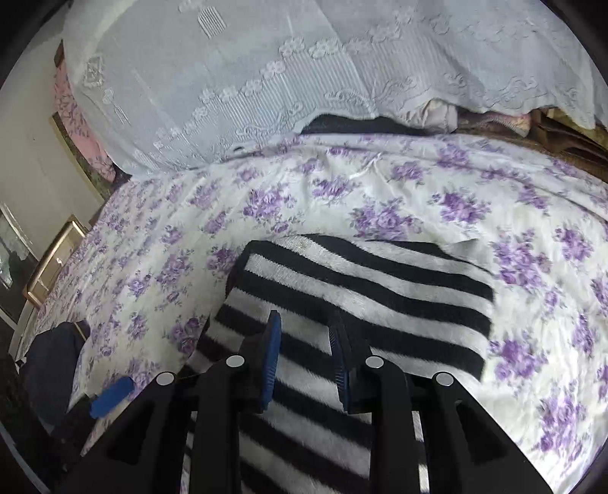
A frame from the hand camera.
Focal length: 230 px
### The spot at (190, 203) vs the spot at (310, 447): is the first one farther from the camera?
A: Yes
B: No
A

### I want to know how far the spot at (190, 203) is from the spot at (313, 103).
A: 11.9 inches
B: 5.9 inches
A

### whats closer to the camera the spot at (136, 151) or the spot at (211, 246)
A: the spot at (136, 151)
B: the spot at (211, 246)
B

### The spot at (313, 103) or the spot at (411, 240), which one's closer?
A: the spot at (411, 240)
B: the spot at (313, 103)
A

